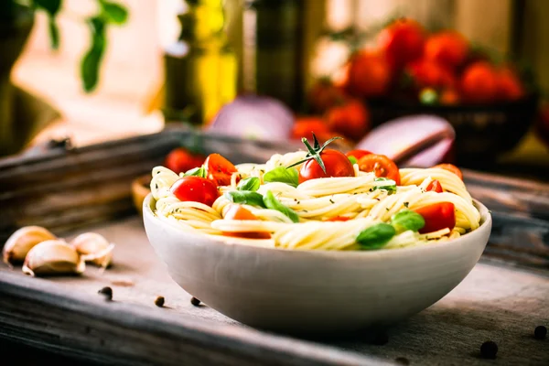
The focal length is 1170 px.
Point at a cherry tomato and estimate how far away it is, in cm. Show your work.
Location: (330, 165)
Edges: (299, 172), (349, 162)
Apparent size = sqrt((349 - 299)**2 + (172 - 162)**2) = 51 px
Real size ~ 2.6 cm
Distance = focal length * real size / apparent size = 1170 * 2.6 / 51 = 59.6 cm
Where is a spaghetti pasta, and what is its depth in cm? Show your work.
Location: (324, 208)
Edges: (156, 202), (478, 210)
Apparent size = sqrt((478 - 156)**2 + (210 - 202)**2) = 322 px
Real size ~ 15.6 cm
Distance = focal length * real size / apparent size = 1170 * 15.6 / 322 = 56.7 cm
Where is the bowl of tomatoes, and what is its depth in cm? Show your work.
Location: (431, 90)
Edges: (317, 80), (537, 102)
Apparent size = sqrt((537 - 317)**2 + (102 - 80)**2) = 221 px
Real size ~ 18.9 cm
Distance = focal length * real size / apparent size = 1170 * 18.9 / 221 = 100.1 cm
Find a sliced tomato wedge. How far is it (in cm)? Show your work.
Location: (243, 216)
Edges: (228, 209), (270, 238)
Apparent size = sqrt((270 - 228)**2 + (238 - 209)**2) = 51 px
Real size ~ 2.4 cm
Distance = focal length * real size / apparent size = 1170 * 2.4 / 51 = 55.1 cm
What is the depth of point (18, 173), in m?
0.75
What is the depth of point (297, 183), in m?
0.59
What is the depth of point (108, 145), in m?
0.82
